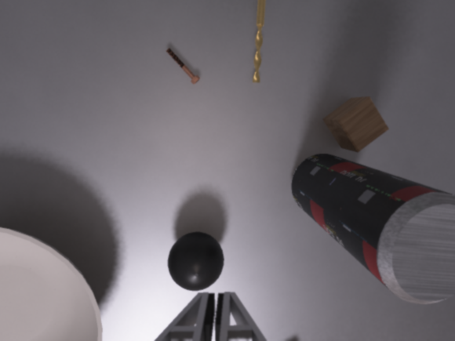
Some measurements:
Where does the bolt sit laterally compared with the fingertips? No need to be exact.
Something like 3 cm left.
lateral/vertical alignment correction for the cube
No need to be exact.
10 cm right and 5 cm up to line up with the cube.
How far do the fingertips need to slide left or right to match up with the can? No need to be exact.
7 cm right to line up with the can.
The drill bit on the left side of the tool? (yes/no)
No
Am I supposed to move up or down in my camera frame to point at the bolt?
Camera frame says up.
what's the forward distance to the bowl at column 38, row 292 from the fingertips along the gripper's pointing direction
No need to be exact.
That'd be 12 cm.
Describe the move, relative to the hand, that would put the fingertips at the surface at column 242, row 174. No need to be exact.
To get to the surface at column 242, row 174: 1 cm right, 1 cm up and 15 cm forward.
